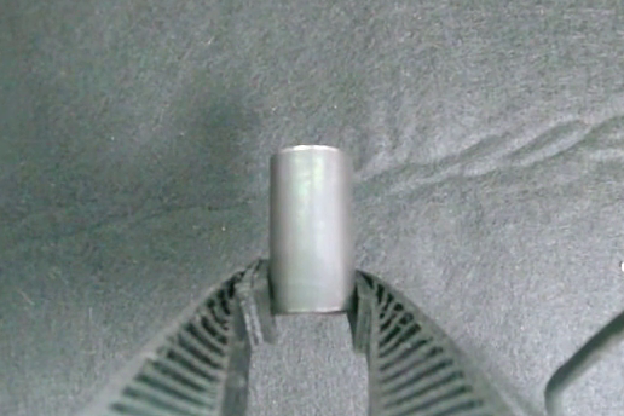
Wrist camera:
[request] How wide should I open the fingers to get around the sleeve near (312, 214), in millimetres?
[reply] The sleeve near (312, 214): about 19 millimetres.
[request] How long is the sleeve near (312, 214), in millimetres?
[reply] Estimated 39 millimetres.
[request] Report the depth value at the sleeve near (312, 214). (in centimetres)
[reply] About 12.6 centimetres.
